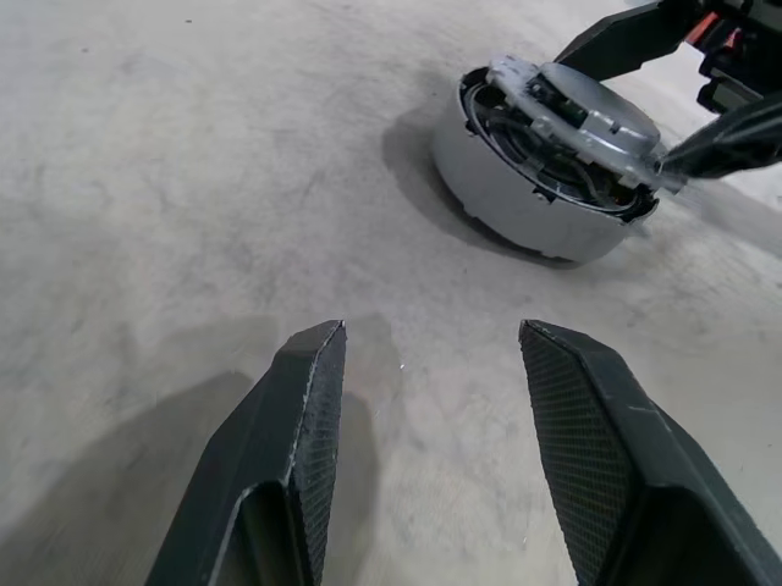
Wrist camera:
The round grey motor housing at pixel column 546, row 155 is approximately 0.088 m in width.
By my estimate, the round grey motor housing at pixel column 546, row 155 is 0.183 m from the camera.
